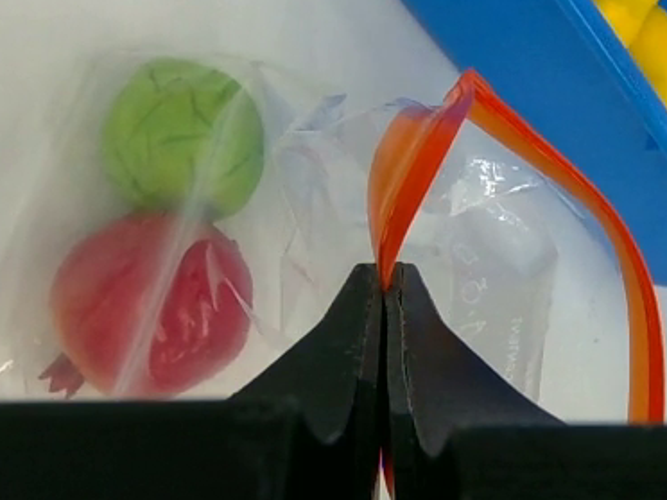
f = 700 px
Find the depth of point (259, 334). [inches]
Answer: 14.5
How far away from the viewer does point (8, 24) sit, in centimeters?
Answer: 30.1
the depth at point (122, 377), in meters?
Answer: 0.264
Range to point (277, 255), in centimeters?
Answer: 37.5
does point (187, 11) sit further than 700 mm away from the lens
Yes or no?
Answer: no
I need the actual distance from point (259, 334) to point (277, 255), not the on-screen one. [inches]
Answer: 1.6
